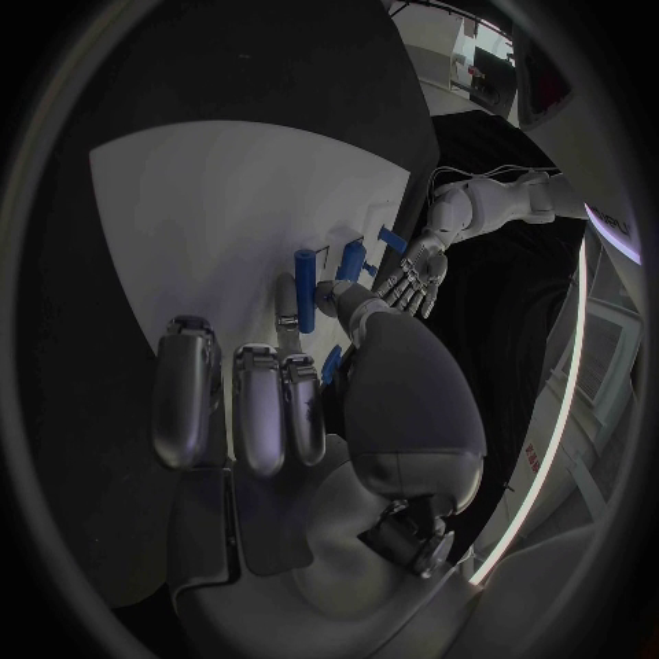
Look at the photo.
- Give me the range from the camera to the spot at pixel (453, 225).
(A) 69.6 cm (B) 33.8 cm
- B
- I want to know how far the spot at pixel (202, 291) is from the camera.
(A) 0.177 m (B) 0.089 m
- B
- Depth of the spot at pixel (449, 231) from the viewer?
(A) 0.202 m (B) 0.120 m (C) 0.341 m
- C
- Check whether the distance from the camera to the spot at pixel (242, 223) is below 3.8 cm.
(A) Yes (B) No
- B
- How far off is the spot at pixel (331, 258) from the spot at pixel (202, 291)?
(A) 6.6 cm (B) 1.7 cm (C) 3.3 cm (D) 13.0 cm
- D
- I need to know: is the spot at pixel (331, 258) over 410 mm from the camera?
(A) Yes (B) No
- B
